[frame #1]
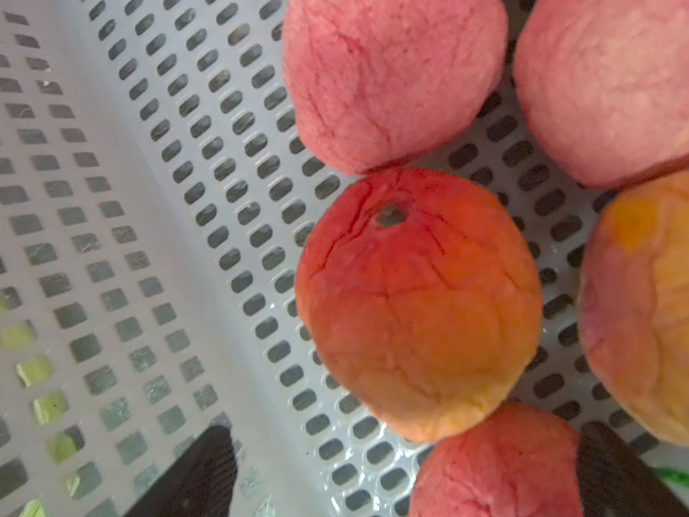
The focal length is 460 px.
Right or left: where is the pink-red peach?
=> right
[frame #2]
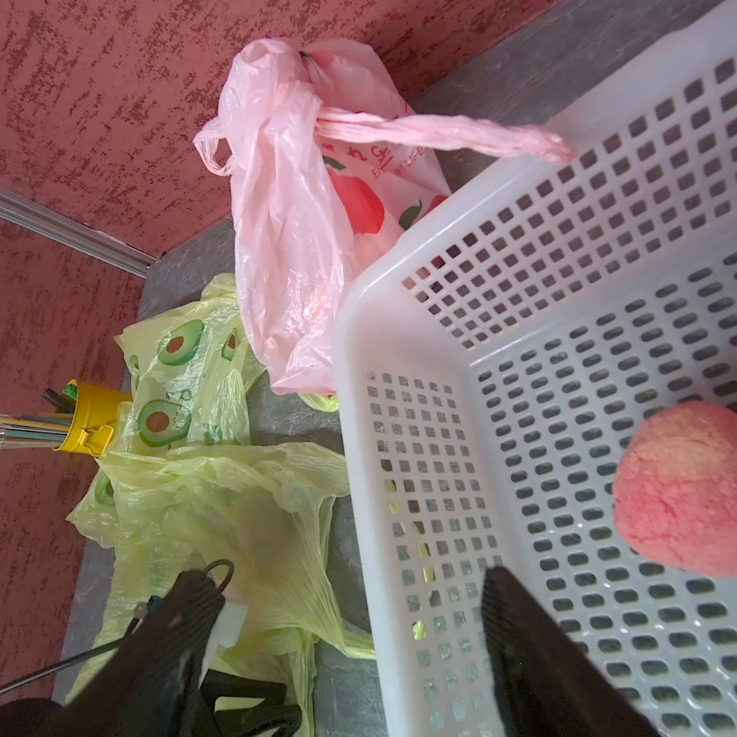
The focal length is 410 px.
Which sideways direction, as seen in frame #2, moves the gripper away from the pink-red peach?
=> left
